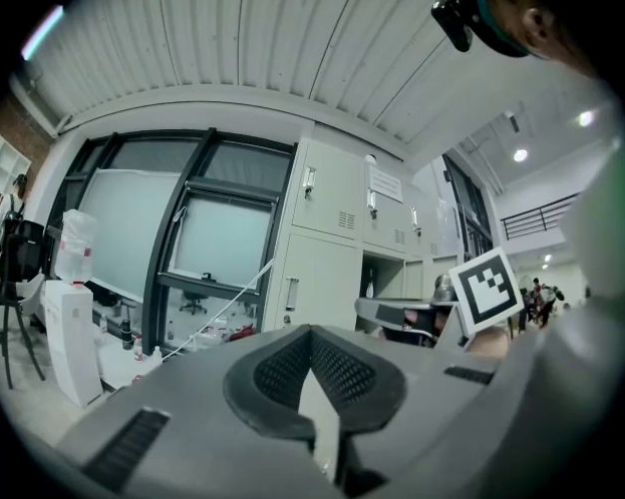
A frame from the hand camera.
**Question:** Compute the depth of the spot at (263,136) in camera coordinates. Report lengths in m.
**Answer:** It's roughly 1.35 m from the lens.

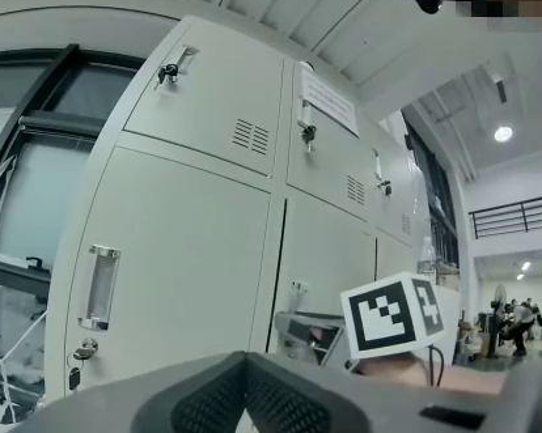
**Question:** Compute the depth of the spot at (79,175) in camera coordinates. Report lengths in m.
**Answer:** It's roughly 0.76 m from the lens.

